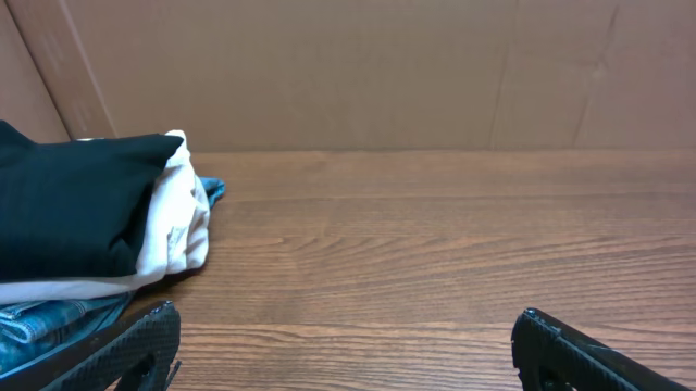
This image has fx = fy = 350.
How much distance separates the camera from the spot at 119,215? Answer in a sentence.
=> The z-distance from the camera to the spot at 119,215 is 25.1 cm.
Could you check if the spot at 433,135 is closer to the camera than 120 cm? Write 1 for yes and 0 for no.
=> 1
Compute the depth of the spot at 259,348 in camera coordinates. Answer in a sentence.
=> Seen from the camera, the spot at 259,348 lies at a depth of 27.9 cm.
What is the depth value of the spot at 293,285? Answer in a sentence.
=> In camera coordinates, the spot at 293,285 has a depth of 33.9 cm.
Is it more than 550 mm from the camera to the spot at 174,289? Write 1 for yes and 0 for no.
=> 0
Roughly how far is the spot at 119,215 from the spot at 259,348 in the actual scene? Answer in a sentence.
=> Measured point to point, the spot at 119,215 and the spot at 259,348 are 14.5 cm apart.
